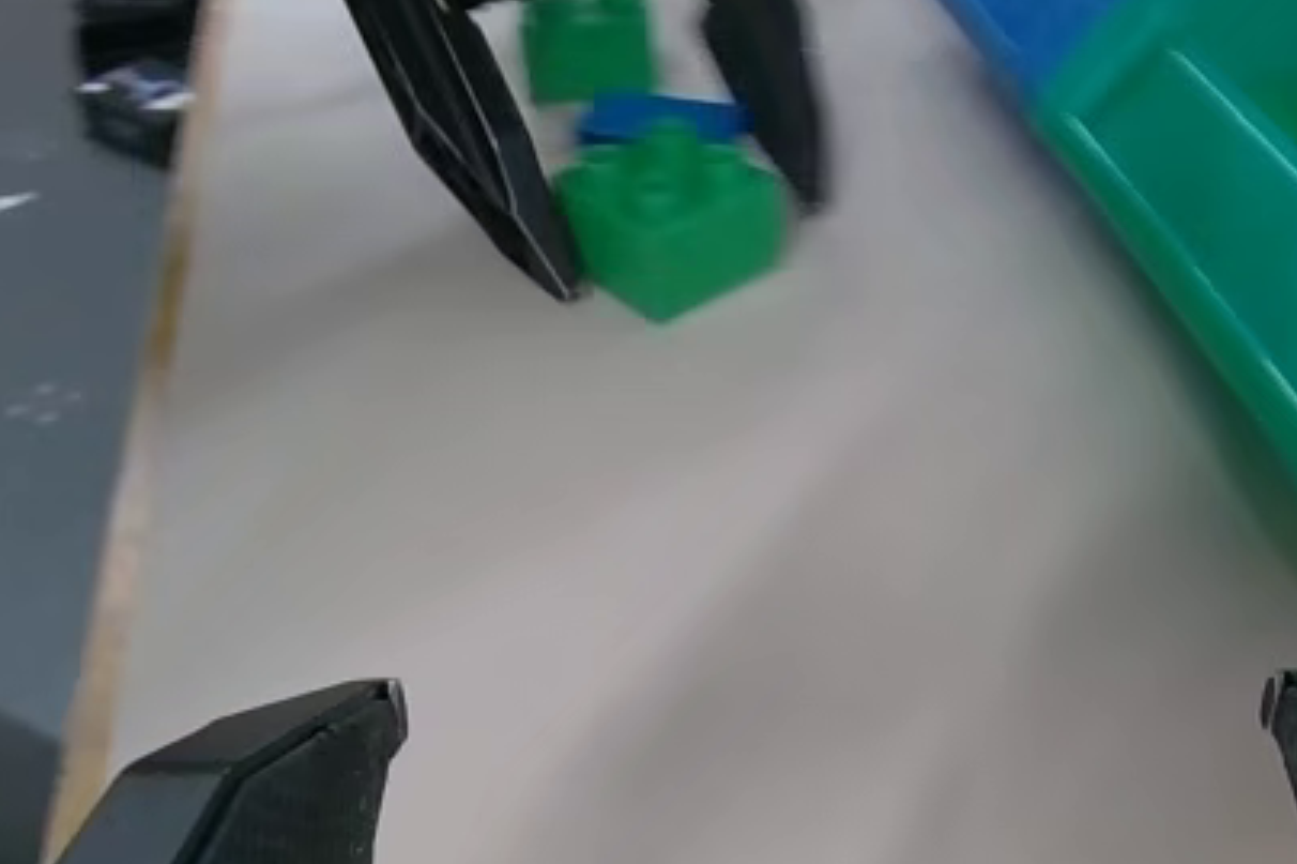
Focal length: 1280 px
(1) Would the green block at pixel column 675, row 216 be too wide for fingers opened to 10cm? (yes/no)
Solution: No.
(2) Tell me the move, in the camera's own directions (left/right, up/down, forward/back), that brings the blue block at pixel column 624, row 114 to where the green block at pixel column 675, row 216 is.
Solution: Right 1.3cm / down 3.1cm / back 3.0cm.
